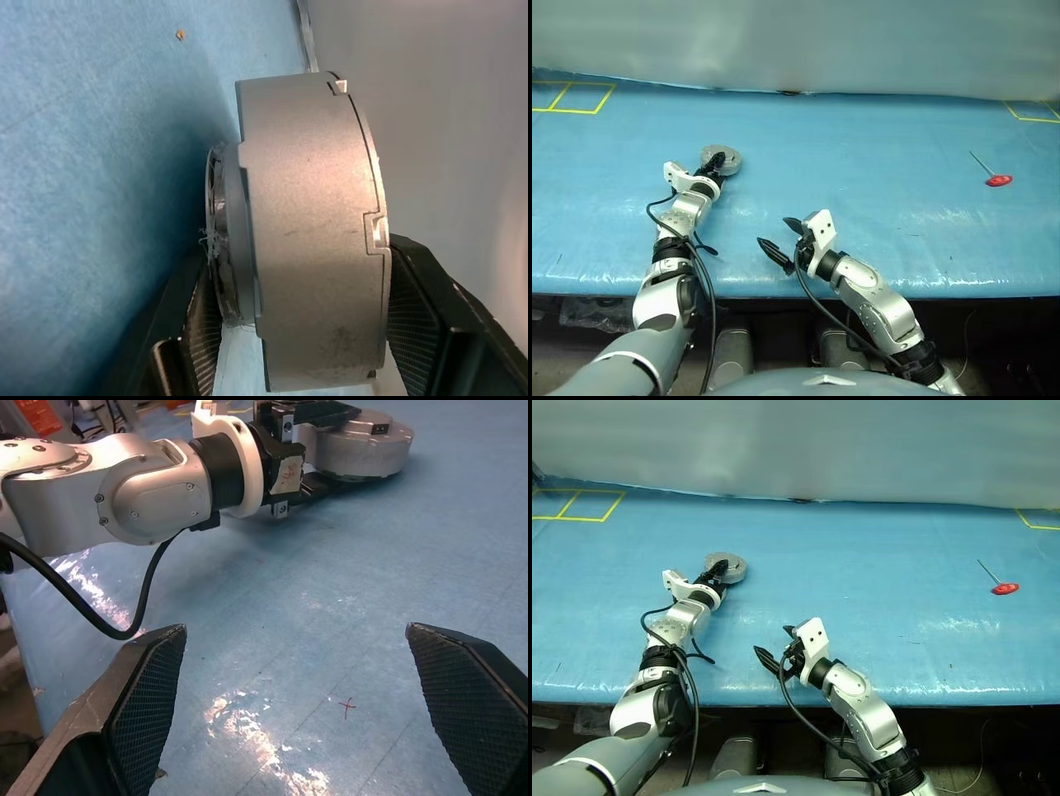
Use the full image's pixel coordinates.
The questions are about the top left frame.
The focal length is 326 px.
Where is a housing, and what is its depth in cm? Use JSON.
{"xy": [305, 223], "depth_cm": 6.9}
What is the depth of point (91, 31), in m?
0.081
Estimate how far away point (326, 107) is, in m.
0.082
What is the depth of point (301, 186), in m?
0.071
